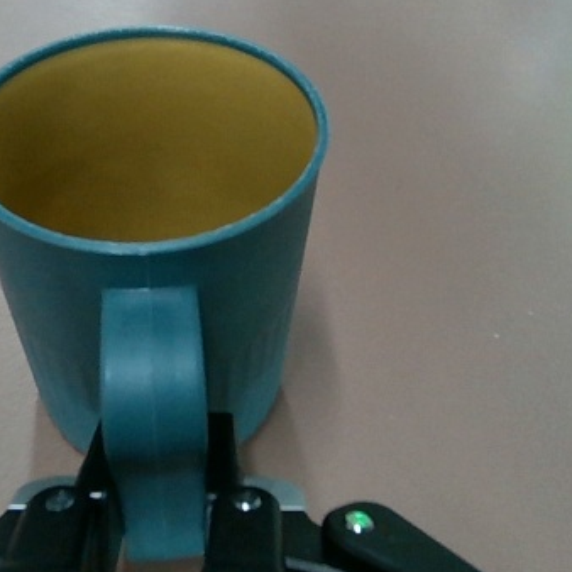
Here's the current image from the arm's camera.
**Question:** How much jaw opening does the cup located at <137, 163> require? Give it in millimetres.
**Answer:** Approx. 68 mm

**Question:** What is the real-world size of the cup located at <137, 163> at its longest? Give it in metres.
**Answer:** Approx. 0.113 m

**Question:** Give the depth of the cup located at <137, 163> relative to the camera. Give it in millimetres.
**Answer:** Approx. 184 mm

